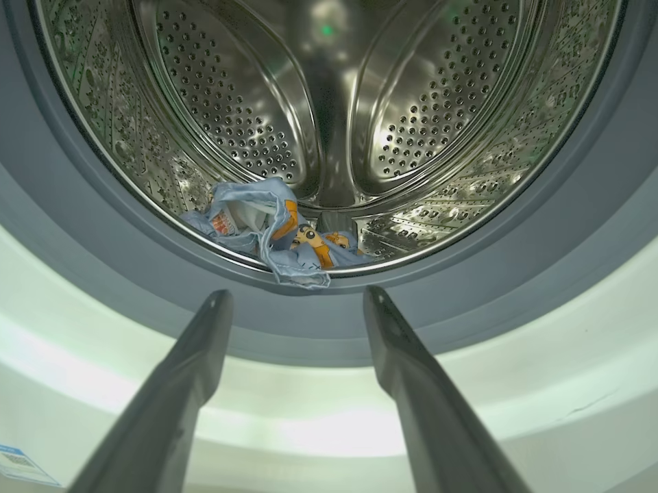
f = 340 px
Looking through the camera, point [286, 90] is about 42.5 centimetres away.
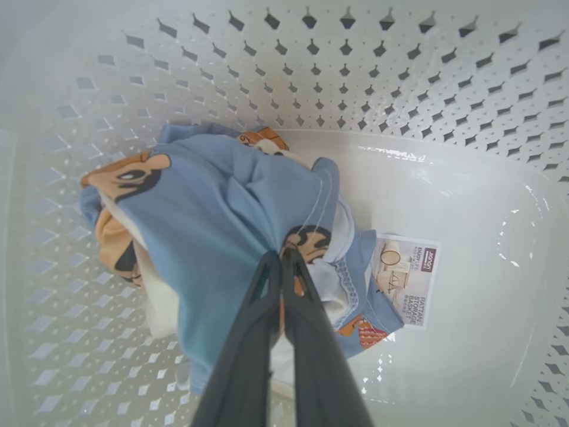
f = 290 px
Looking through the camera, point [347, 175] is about 17.9 centimetres away.
